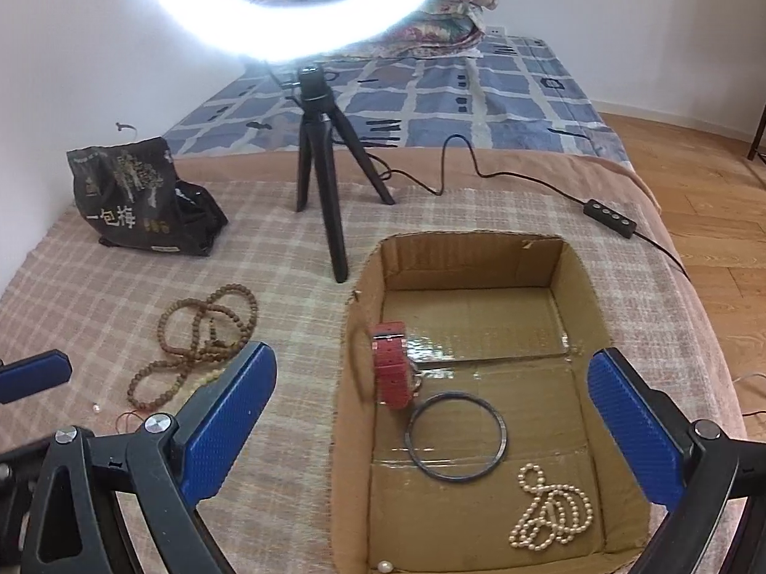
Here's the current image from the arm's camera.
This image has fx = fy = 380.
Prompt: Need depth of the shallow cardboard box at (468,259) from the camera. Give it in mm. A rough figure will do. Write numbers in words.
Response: three hundred twenty-six millimetres

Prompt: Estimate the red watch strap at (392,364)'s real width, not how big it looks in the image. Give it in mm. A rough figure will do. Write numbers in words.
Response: twenty-six millimetres

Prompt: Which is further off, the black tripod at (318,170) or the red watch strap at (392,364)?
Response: the black tripod

